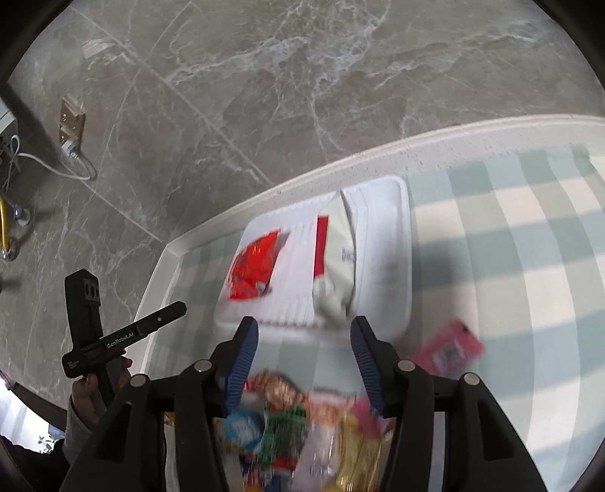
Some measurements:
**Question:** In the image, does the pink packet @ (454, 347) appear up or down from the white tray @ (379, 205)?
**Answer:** Down.

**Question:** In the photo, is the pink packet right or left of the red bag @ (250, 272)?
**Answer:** Right.

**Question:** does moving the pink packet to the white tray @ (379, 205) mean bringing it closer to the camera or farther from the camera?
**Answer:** Farther.

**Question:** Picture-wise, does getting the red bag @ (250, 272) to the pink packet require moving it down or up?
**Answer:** Down.

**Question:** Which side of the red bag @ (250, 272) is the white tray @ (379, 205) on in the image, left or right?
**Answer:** Right.

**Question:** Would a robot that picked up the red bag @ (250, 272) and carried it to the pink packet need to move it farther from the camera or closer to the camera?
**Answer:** Closer.

